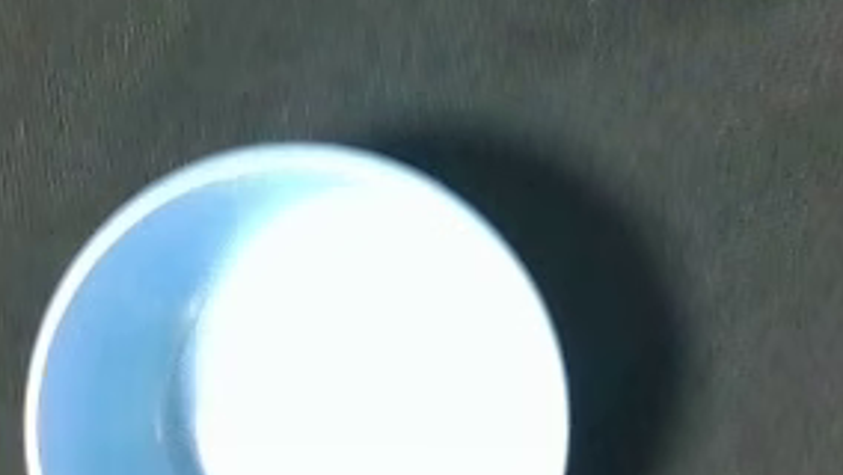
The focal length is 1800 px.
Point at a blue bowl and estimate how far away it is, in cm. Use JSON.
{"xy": [298, 390], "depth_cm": 42.4}
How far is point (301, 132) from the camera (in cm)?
43.6
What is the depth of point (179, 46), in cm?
44.3
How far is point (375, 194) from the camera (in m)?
0.403
